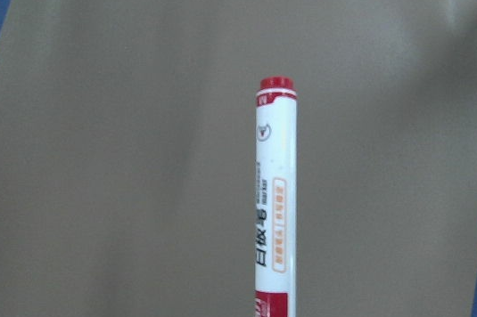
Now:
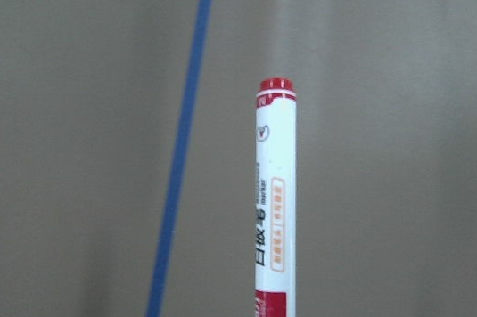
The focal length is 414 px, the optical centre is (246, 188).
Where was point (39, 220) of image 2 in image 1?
out of view
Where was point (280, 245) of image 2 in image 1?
moved
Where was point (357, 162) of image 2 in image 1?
[157, 124]
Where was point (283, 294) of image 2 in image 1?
moved
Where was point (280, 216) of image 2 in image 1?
moved
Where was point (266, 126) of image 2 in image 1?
moved
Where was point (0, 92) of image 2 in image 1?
out of view
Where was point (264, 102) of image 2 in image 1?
moved
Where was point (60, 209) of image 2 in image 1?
out of view
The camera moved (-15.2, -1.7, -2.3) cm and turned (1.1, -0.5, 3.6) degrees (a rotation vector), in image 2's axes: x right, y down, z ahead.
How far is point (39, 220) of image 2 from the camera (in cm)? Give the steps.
In image 1: out of view, so can't triangulate
Estimated depth ≈ 30.2 cm
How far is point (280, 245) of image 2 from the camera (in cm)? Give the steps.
In image 1: it moved, so can't triangulate
Estimated depth ≈ 13.8 cm
